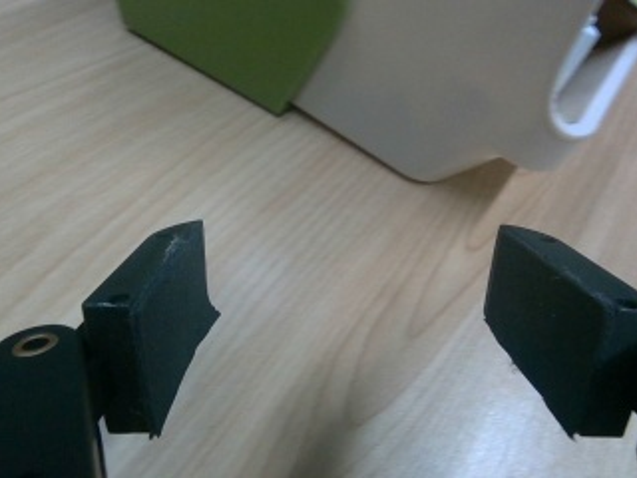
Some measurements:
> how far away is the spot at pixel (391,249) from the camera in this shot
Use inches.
7.1 in.
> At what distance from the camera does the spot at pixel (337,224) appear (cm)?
18.4 cm.
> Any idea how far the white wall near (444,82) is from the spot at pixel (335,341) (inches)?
4.0 in.
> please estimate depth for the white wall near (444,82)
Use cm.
15.7 cm.
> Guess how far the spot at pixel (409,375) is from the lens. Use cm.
15.0 cm.
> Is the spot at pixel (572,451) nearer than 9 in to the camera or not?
Yes.
